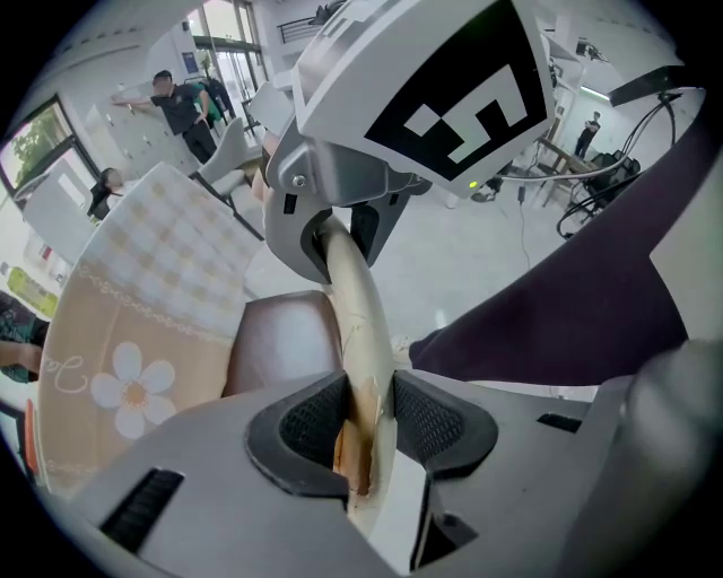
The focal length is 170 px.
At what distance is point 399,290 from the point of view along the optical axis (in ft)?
2.883

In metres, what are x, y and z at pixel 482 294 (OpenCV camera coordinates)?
(0.656, 0.028, 0.838)

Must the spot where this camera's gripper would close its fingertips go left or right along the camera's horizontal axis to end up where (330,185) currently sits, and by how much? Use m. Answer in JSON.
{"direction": "left", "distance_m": 0.022}

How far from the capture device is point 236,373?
0.377 m

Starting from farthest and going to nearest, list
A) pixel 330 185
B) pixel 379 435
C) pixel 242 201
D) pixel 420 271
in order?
pixel 242 201 > pixel 420 271 > pixel 379 435 > pixel 330 185

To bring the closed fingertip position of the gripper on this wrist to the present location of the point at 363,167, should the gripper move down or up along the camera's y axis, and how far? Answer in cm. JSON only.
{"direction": "up", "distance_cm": 10.3}

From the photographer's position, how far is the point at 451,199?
108.5 centimetres

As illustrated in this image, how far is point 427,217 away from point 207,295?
1241 millimetres

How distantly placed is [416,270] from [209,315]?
0.922 meters

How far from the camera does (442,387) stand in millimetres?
76

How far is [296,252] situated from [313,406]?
10.6cm

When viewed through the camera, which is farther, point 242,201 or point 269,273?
point 242,201

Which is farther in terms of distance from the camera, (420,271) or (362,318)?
(420,271)

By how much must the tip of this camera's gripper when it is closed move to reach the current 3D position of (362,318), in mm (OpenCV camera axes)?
(-10, -33, 3)

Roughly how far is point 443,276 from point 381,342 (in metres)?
0.909

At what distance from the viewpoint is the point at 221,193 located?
0.761 m

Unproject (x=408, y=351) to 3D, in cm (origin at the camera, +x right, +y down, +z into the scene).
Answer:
(19.3, 27.7, 71.6)

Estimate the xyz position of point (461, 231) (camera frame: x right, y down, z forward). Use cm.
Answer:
(64.6, -38.2, 102.0)

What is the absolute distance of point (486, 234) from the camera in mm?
1003

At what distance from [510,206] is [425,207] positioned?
82.4 centimetres

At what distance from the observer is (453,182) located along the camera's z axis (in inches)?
2.75

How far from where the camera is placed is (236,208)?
1356 millimetres

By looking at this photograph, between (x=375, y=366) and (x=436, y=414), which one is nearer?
(x=436, y=414)

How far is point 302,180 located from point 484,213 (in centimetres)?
147.8

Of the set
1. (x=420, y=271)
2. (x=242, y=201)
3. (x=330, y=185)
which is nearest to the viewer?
(x=330, y=185)

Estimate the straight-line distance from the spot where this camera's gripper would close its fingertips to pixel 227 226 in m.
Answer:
0.552

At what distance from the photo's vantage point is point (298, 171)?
0.218ft
